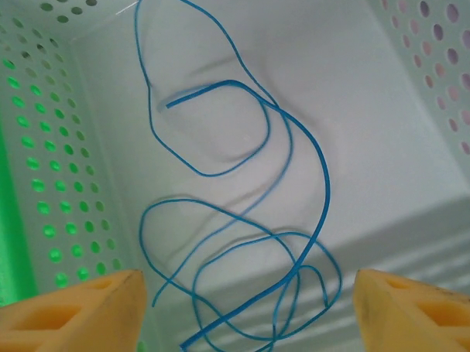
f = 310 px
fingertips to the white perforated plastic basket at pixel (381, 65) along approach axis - 14.8 centimetres
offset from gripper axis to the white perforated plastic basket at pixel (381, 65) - right 9.1 centimetres, then up 4.7 centimetres
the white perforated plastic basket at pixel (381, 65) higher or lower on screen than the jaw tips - higher
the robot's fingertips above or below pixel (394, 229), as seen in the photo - below
